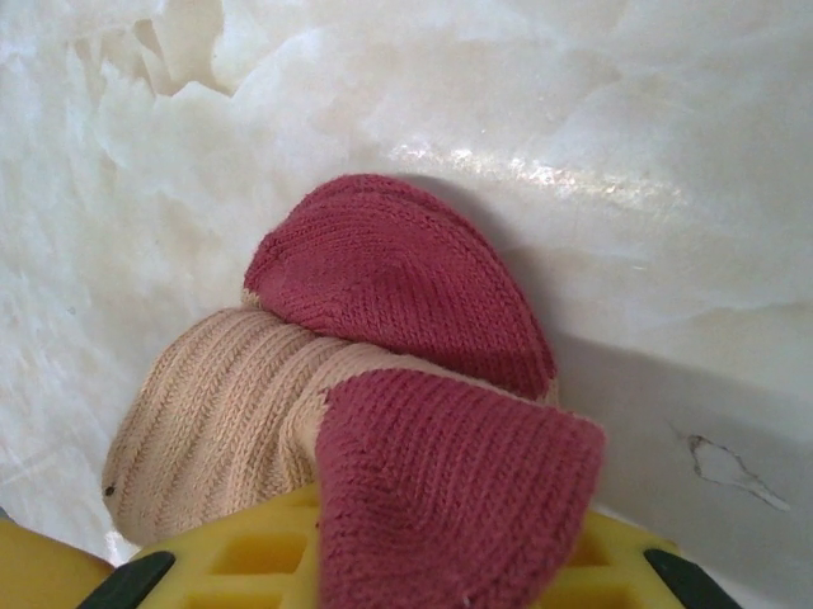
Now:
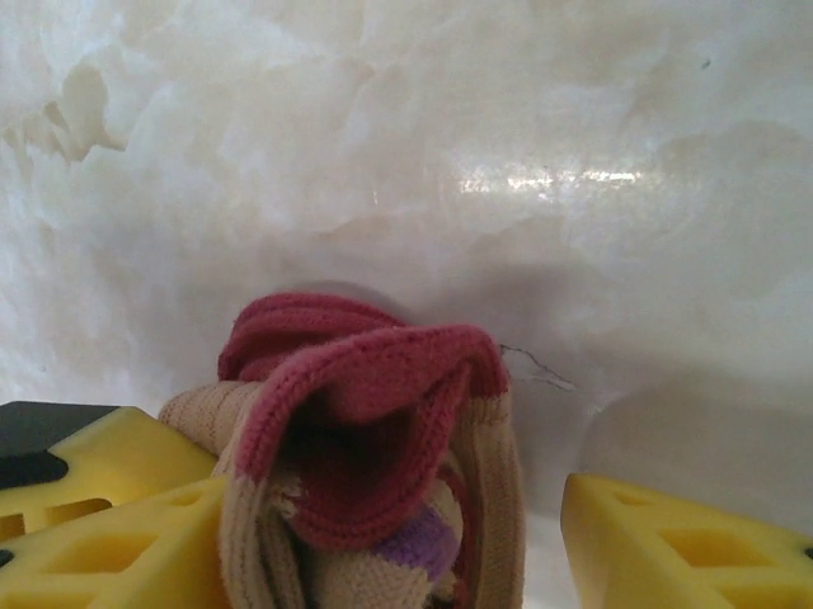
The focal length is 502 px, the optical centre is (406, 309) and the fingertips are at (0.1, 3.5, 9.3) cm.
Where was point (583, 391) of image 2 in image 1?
[803, 516]
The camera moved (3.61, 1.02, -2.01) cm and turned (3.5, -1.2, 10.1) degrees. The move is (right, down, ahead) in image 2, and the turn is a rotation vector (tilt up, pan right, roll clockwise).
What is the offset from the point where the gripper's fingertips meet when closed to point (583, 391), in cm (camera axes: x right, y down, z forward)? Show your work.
Match in image 1: (803, 516)
Lens distortion: small
Corrected for the turn = (803, 516) rotated by (-3.5, 1.2, -10.1) degrees = (864, 479)
Parallax in x = 864 - 583 = 281 px
Pixels from centre = 864 - 406 = 458 px
Depth = (focal length * move right - pixels from centre * move ahead) / parallax = (502 * 3.61 - 458 * (-2.01)) / 281 = (1812.22 - (-920.58)) / 281 = 2732.8 / 281 = 9.7 cm
Right of the camera = (x - centre x) * depth / focal length = (583 - 406) * 9.7 / 502 = 3.4 cm
Down from the camera = (y - centre y) * depth / focal length = (391 - 309) * 9.7 / 502 = 1.6 cm
Offset = (right, down, depth) - fingertips = (3.4, 1.6, 9.7) - (0.1, 3.5, 9.3) = (3.3, -1.9, 0.4) cm
Between the fingers? maybe
